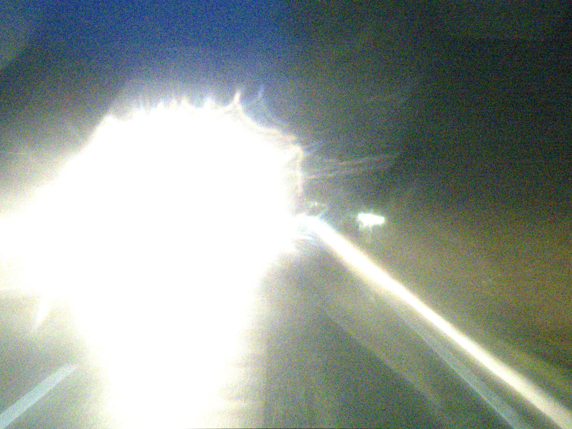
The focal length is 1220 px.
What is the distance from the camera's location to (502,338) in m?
13.3

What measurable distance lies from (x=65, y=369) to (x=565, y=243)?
33.8 ft

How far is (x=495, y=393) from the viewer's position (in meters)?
9.92

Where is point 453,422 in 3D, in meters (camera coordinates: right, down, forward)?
(1.20, 1.48, 8.77)

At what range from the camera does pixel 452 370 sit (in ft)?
37.4

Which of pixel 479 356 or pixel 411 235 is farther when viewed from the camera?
pixel 411 235

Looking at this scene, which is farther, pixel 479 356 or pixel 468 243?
pixel 468 243

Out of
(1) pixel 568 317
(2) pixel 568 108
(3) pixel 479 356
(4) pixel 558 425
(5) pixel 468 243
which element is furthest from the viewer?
(2) pixel 568 108

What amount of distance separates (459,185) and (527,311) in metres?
29.5

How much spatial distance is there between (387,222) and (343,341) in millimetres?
20842

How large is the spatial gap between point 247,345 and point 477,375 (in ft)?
9.40

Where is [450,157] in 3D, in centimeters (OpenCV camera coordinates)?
(649, -224, 4831)

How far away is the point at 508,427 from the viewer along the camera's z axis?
28.3ft

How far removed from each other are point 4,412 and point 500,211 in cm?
2225

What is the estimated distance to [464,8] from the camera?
130 feet

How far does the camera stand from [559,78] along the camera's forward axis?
92.3 ft

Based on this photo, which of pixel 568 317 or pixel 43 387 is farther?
pixel 568 317

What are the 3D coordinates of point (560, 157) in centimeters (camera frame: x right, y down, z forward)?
(616, -127, 2748)

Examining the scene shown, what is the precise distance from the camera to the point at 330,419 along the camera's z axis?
878 cm

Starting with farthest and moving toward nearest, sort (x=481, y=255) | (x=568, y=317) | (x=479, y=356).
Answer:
(x=481, y=255)
(x=568, y=317)
(x=479, y=356)

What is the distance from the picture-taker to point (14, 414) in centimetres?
856

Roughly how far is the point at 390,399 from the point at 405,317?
6509mm

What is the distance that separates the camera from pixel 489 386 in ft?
32.7
